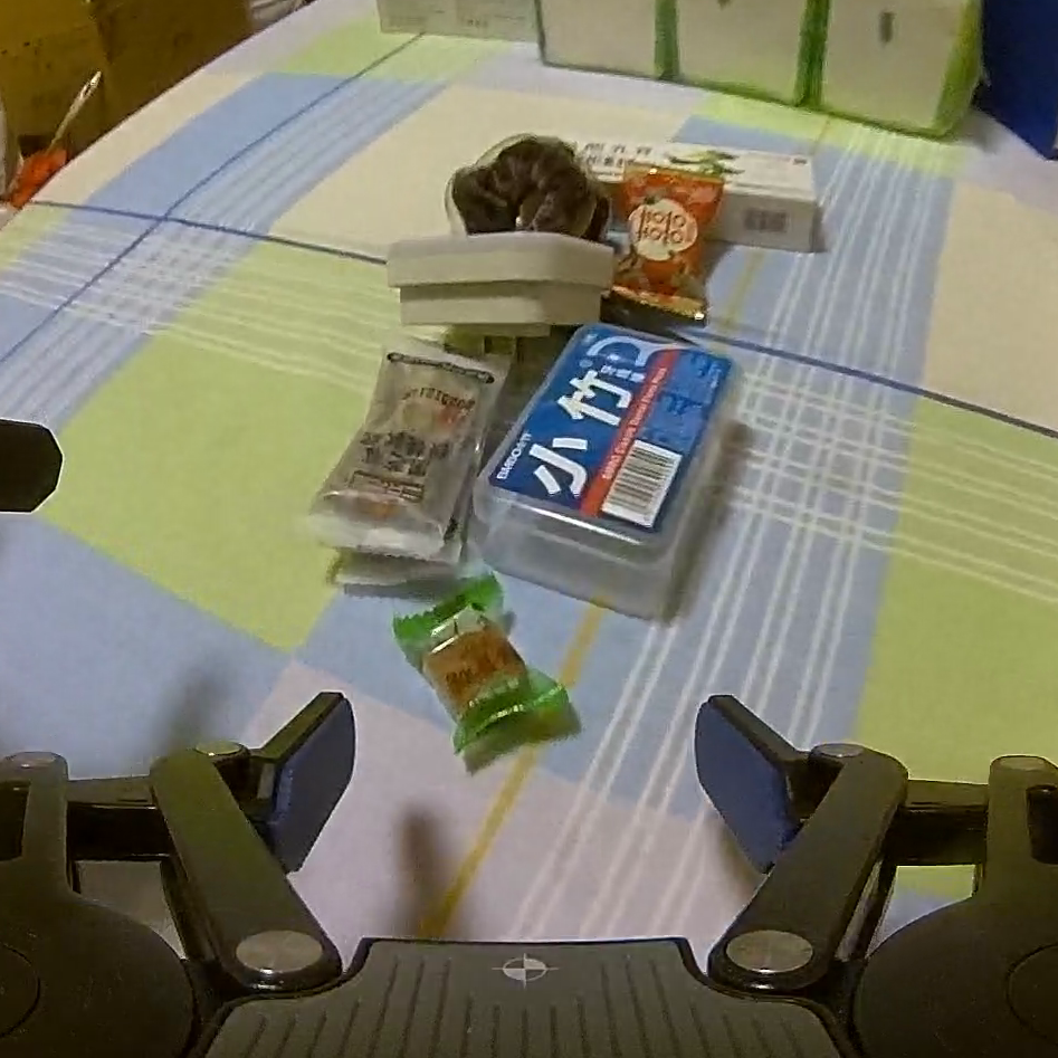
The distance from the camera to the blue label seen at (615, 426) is 9.0 inches.
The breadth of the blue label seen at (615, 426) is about 1.9 inches.
